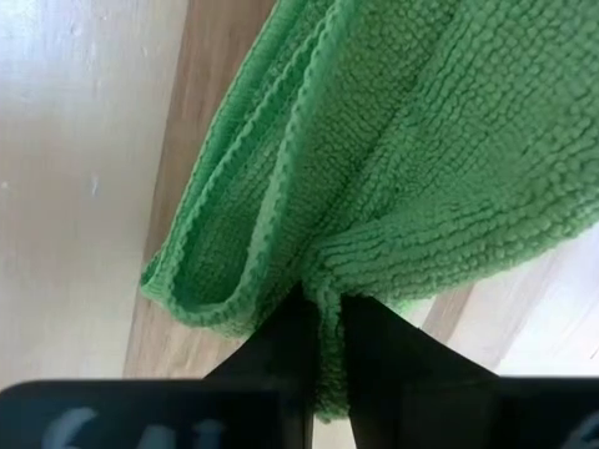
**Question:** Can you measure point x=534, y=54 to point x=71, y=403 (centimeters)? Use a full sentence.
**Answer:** Going straight from point x=534, y=54 to point x=71, y=403 covers 9.8 centimeters.

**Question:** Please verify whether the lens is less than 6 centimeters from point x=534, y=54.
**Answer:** nope

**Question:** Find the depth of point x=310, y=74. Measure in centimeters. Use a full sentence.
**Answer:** The range from the camera to point x=310, y=74 is 8.4 centimeters.

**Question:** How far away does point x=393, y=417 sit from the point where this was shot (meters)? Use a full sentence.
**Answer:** The z-distance from the camera to point x=393, y=417 is 0.061 meters.

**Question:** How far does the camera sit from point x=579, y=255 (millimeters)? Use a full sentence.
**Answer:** The distance between the lens and point x=579, y=255 is 137 millimeters.

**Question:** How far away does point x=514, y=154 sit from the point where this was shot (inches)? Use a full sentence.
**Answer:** Point x=514, y=154 has a depth from the camera of 3.4 inches.

